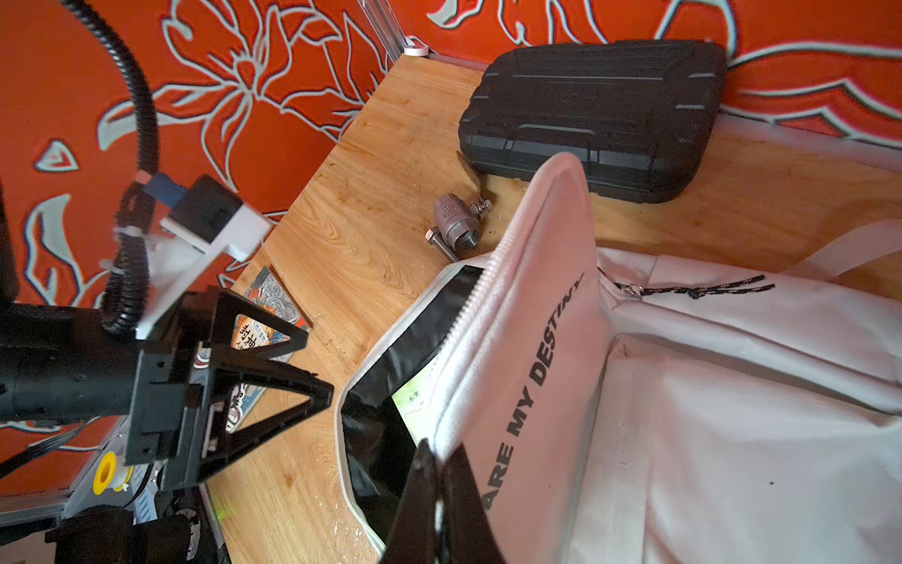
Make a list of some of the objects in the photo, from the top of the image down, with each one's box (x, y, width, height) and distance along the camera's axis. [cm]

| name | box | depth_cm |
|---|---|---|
| black plastic case | [459, 40, 266, 163] | 29.2 |
| metal valve | [426, 193, 66, 69] | 36.8 |

